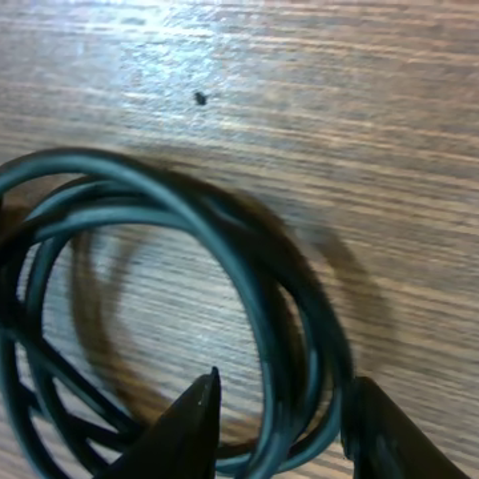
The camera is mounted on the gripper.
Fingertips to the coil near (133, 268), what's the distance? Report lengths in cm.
~5.7 cm
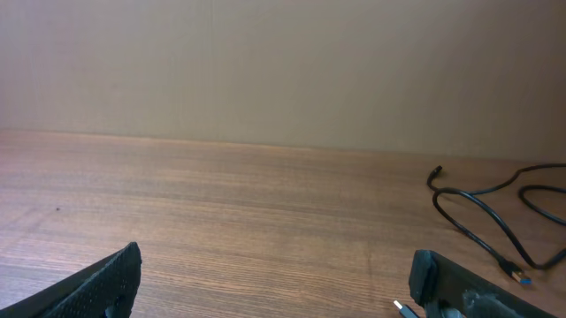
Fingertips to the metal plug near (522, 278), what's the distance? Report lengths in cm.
~35.5 cm
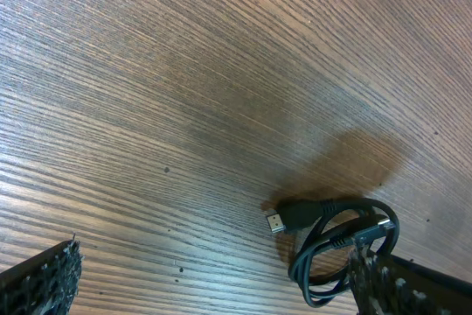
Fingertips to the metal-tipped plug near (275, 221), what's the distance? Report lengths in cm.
~12.6 cm
